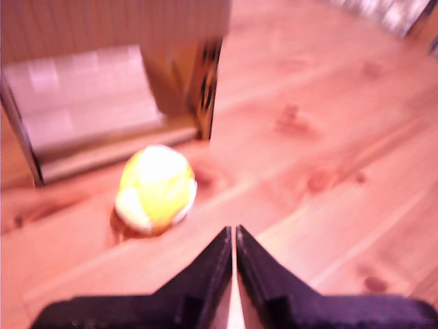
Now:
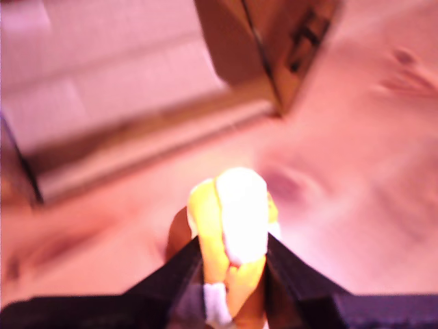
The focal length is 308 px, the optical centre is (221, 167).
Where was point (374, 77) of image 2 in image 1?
[270, 119]
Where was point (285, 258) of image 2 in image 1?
on the gripper
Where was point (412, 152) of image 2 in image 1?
[290, 162]
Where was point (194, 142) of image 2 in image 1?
hidden
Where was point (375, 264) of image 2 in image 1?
[256, 223]
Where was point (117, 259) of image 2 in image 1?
[87, 217]
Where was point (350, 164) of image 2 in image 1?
[248, 168]
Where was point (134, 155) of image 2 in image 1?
[104, 159]
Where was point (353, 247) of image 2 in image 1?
[243, 214]
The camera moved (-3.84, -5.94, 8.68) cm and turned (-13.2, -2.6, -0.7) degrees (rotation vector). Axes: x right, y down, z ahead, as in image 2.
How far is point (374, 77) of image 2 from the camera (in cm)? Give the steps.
In image 1: (270, 119)
Lens distortion: small
With the camera's turn undone = (270, 119) rotated by (13.2, 2.6, 0.7) degrees = (289, 42)
Shift in x = 289 - 374 = -85 px
Pixels from centre = 289 - 221 = 68 px
Depth = (focal length * move right - pixels from centre * move ahead) / shift = (308 * (-3.84) - 68 * 8.68) / (-85) = (-1182.72 - 590.24) / (-85) = -1772.96 / (-85) = 20.9 cm
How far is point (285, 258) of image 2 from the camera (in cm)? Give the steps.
In image 1: it moves with the camera, so can't triangulate
Depth by eye: about 9.7 cm
